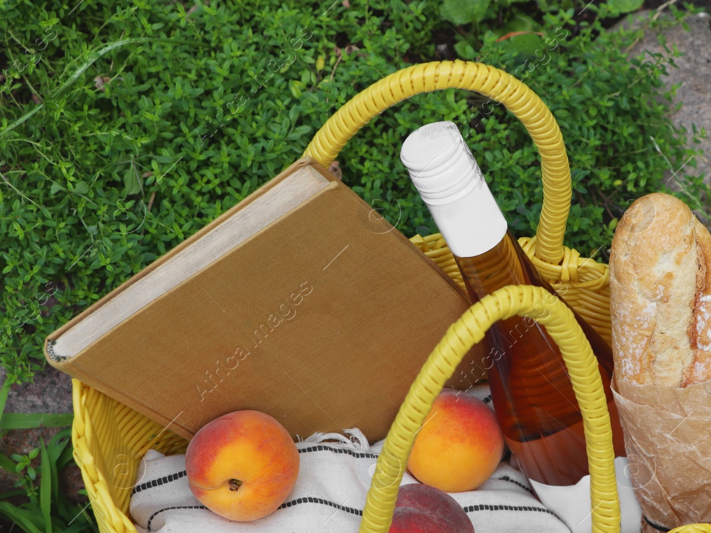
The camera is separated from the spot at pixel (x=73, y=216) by 0.785 metres.
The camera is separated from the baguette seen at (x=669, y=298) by 0.635 metres.
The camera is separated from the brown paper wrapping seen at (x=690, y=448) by 0.653 metres.
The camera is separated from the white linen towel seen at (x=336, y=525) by 0.691 metres.
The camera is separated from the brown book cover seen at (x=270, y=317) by 0.685 metres.
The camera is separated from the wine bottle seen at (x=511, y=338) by 0.741 metres.
